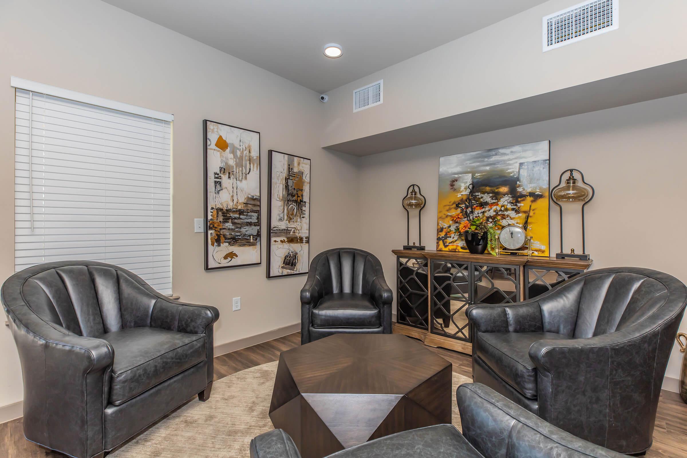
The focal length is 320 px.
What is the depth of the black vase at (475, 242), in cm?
297.7
